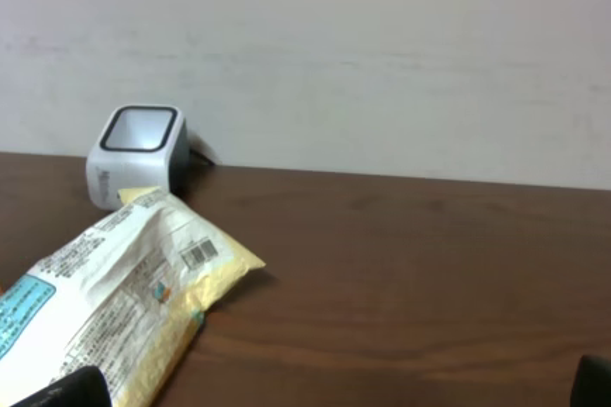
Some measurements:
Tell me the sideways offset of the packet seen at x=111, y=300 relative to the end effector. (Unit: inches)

left: 5.3

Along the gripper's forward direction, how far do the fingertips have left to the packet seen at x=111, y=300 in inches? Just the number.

6.5

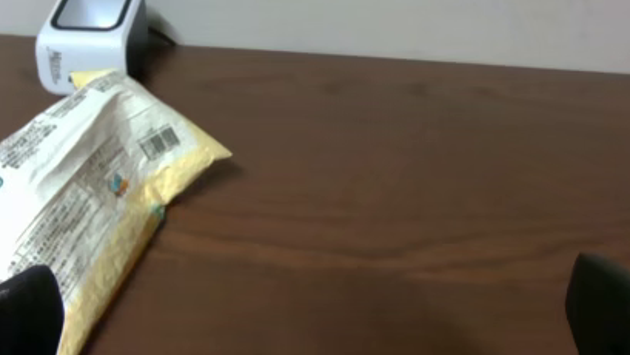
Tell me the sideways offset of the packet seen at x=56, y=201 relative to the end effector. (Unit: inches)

left: 5.4

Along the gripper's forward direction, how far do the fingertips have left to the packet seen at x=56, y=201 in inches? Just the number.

6.2

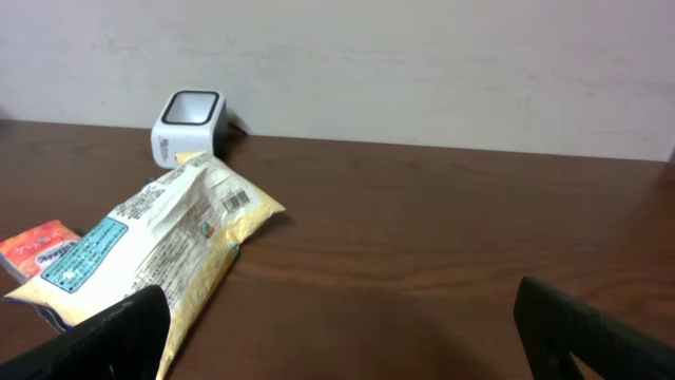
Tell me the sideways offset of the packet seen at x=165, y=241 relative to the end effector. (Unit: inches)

left: 5.4

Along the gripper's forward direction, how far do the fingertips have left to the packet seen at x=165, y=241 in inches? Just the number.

6.2

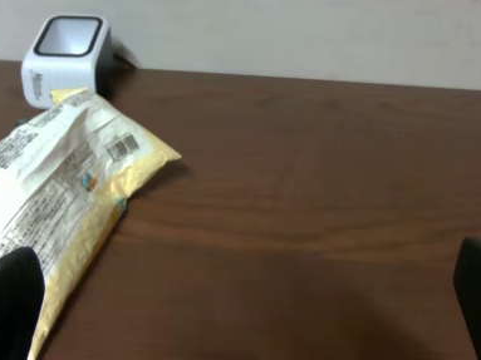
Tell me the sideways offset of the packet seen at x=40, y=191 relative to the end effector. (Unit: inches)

left: 5.4

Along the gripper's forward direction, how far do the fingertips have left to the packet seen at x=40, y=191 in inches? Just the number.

6.4

